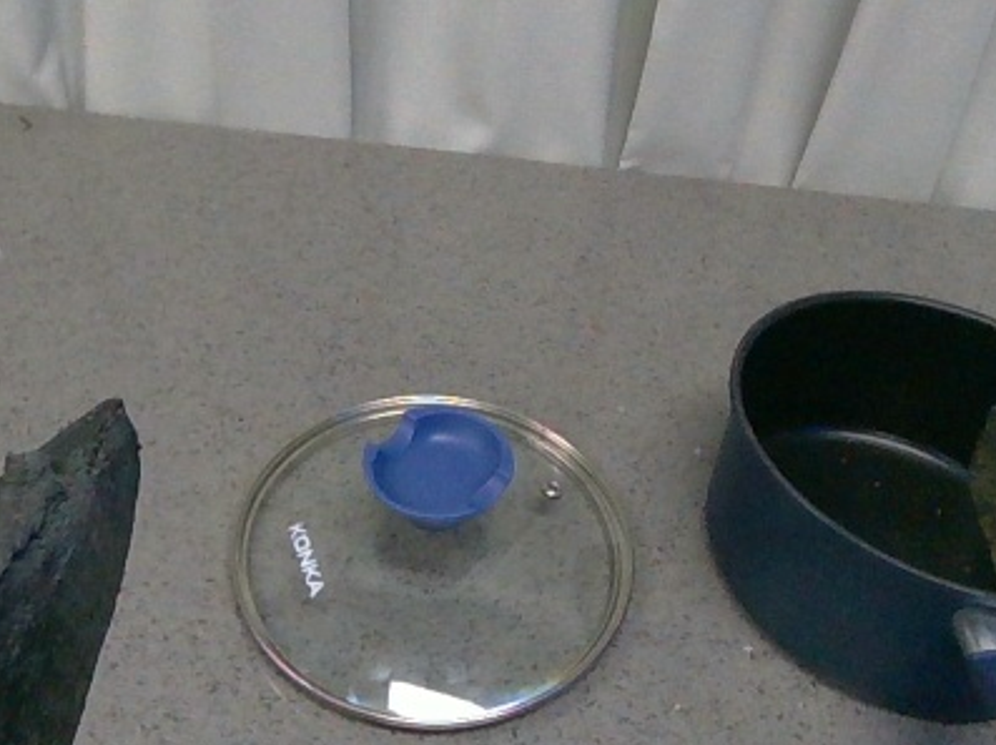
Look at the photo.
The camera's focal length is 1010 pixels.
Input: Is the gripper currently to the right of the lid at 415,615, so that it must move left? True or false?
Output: true
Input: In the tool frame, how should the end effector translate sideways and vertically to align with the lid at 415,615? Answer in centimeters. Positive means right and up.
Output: [-2.6, -25.8]
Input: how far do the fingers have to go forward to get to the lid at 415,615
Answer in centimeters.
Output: 19.5
